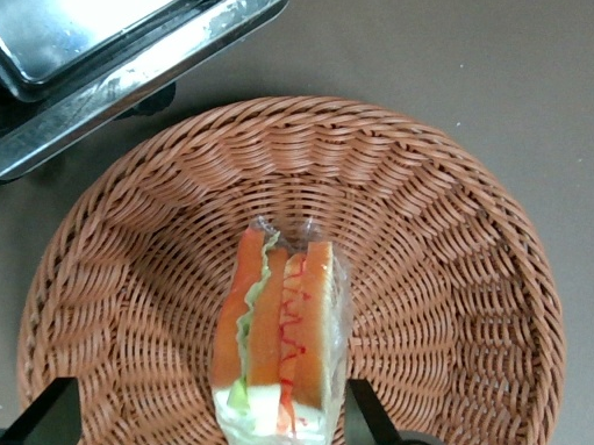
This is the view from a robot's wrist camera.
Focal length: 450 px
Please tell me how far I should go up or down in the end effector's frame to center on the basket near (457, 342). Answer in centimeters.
The gripper's vertical error to the basket near (457, 342), expressed in its own frame, is 3.2 cm down.
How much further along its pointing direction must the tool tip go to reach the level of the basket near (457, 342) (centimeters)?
In the gripper's forward direction, the gap from the tips to the basket near (457, 342) measures 12.1 cm.
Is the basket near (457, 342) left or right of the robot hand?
The side of the gripper that the basket near (457, 342) is on is the right.
